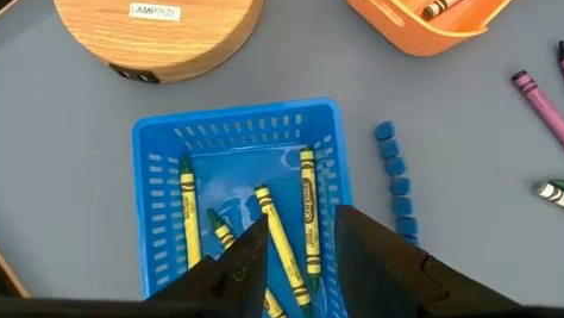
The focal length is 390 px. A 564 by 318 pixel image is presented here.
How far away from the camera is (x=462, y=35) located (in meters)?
0.207

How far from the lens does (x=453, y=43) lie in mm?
223

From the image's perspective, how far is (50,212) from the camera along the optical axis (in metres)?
0.256

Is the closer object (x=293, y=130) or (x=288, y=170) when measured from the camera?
(x=293, y=130)

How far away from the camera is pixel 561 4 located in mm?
272

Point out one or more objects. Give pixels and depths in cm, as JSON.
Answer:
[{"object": "yellow crayon", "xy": [283, 250], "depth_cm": 24.6}, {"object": "blue tray", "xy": [158, 141], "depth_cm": 21.8}]

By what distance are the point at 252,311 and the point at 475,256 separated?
23.1cm

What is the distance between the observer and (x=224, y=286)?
0.061m

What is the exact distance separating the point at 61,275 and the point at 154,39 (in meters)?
0.171

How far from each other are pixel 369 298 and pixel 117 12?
0.756 ft

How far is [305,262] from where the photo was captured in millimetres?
252

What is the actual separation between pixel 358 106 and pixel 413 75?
0.043 meters

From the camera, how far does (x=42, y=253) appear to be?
253 millimetres

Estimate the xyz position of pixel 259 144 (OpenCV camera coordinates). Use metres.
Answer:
(-0.015, -0.009, 0.254)

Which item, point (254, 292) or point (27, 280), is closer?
point (254, 292)

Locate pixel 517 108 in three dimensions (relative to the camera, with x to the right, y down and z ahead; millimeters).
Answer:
(155, -33, 265)

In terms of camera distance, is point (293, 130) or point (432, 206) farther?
point (432, 206)

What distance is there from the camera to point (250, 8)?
240 mm
